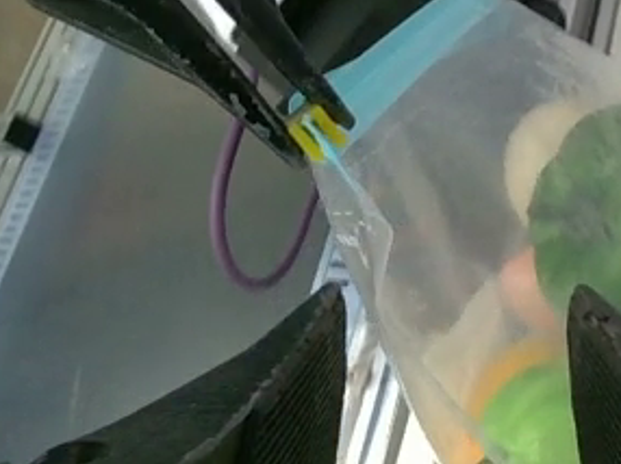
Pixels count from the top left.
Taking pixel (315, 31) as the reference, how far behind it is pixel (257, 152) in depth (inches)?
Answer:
Approx. 9.4 inches
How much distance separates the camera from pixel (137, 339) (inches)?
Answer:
Approx. 23.3 inches
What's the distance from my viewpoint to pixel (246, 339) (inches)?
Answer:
Approx. 20.5 inches
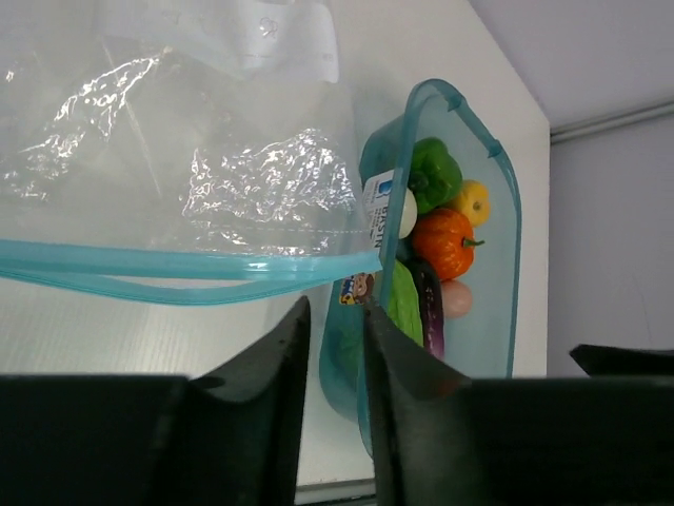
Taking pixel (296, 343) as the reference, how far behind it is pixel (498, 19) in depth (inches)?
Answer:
Approx. 22.9 inches
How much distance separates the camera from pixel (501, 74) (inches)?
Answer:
Approx. 29.0 inches
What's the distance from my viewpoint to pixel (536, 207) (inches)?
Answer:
Approx. 32.1 inches
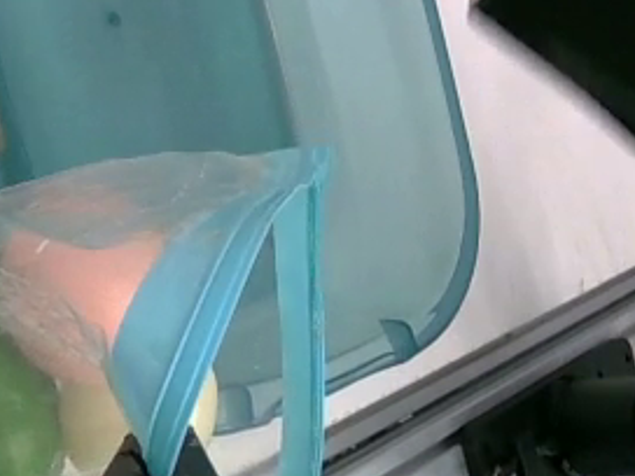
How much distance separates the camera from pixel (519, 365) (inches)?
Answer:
Approx. 23.7 inches
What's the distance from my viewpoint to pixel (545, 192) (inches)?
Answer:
Approx. 26.0 inches
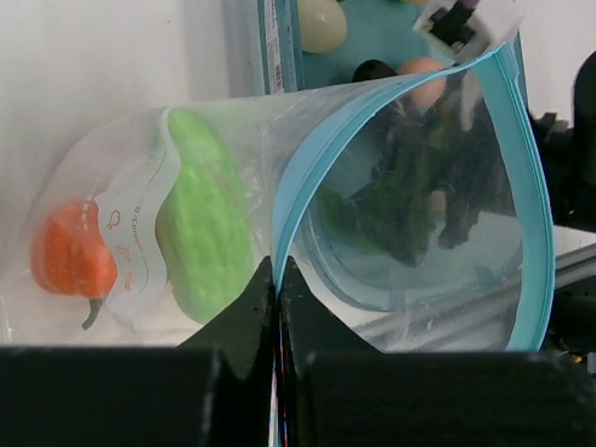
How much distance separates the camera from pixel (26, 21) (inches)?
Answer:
Approx. 11.5 inches
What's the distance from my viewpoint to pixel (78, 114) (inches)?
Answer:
Approx. 12.1 inches
